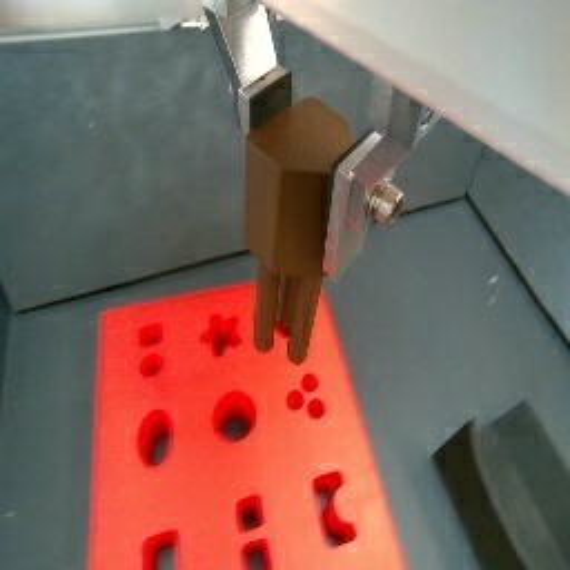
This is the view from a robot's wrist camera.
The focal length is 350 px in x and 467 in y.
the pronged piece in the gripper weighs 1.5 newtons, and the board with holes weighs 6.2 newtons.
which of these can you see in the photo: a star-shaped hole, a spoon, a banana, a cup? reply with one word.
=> star-shaped hole
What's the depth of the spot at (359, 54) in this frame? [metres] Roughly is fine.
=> 0.08 m.
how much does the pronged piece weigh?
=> the pronged piece weighs 1.5 newtons.
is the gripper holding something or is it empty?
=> it's holding a piece with prongs pointing down.
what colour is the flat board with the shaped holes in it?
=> it's red.
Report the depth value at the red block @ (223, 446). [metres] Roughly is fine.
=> 0.30 m.
